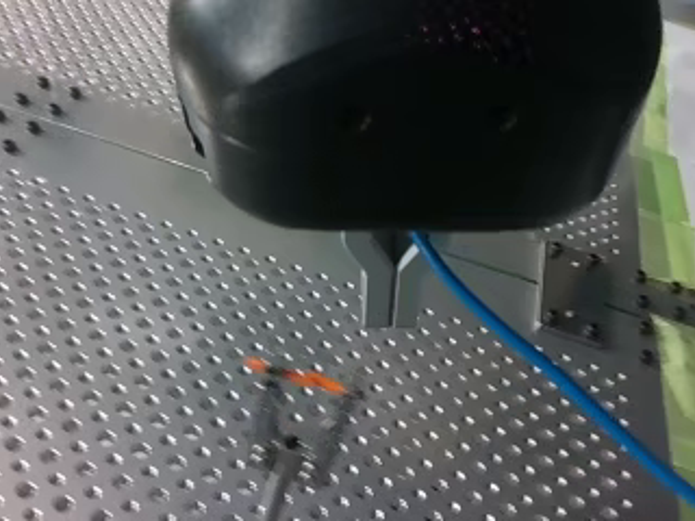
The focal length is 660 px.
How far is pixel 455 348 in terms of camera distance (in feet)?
1.464

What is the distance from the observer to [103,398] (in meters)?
0.367

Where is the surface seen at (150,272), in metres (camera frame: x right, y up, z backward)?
(-0.132, -0.008, -0.443)

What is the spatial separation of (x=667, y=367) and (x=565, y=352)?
7.6cm

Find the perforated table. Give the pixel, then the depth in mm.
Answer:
[35, 270], 423 mm

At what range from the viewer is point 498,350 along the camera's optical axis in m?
0.453

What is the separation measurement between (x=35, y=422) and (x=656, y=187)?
575mm

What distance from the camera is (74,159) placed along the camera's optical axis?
1.669ft

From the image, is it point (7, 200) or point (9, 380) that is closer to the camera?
point (9, 380)

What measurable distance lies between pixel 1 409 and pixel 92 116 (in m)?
0.285

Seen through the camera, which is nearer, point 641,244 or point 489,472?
point 489,472

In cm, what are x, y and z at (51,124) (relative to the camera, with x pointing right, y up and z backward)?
(-23.8, 10.9, -53.4)

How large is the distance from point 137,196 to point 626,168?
1.537 ft

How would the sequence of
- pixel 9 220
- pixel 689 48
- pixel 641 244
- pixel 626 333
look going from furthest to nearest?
1. pixel 689 48
2. pixel 641 244
3. pixel 626 333
4. pixel 9 220

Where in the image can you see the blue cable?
(500, 328)

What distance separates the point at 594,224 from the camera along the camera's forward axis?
1.911 ft

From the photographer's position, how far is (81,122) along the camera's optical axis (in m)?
0.543

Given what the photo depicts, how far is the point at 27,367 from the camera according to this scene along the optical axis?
372 mm

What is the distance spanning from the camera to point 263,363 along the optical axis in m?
0.406

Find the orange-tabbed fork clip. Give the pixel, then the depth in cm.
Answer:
(298, 378), 40.3 cm
